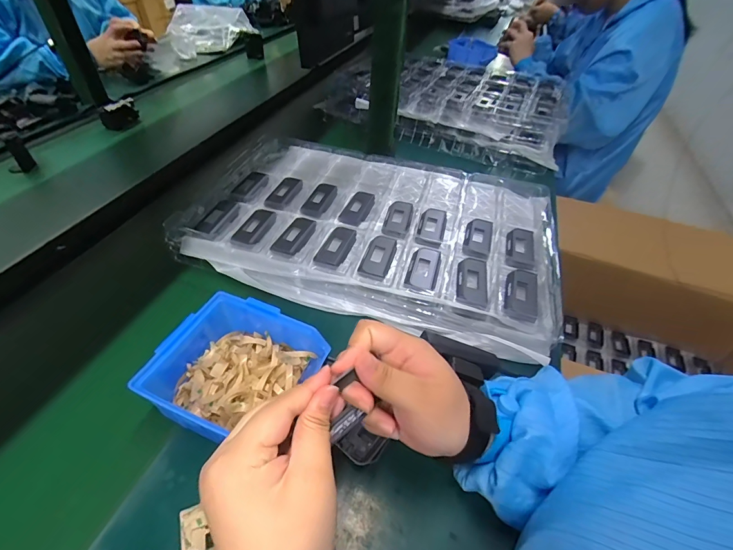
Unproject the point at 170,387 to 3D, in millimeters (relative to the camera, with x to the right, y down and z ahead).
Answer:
(-187, 107, 344)

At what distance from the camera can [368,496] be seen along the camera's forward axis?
31.3cm

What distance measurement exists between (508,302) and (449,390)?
0.682ft

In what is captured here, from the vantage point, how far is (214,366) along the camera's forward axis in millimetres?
347

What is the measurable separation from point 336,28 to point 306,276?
0.908 meters

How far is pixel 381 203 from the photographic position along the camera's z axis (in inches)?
21.28

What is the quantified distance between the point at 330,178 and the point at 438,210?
178mm

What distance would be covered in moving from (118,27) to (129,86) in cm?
17.1

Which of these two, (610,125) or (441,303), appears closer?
(441,303)

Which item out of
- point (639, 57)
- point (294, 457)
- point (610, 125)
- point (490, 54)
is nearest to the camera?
point (294, 457)

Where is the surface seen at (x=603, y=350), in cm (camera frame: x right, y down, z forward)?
(57.0, 18.0, 86.5)

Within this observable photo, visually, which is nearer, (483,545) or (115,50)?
(483,545)

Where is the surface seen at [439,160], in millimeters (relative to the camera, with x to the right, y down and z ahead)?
(153, -240, 753)

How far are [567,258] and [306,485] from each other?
0.820 m

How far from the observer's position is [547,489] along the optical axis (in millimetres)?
274

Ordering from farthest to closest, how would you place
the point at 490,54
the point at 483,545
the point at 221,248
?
the point at 490,54 > the point at 221,248 > the point at 483,545

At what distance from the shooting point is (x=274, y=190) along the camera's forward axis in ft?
1.854

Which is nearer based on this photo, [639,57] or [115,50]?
[639,57]

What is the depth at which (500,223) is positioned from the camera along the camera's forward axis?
52.8 centimetres

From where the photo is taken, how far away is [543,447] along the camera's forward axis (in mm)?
266

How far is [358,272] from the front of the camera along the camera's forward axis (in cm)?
44.7

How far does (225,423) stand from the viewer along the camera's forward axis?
1.050 feet

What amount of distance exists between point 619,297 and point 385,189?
669mm
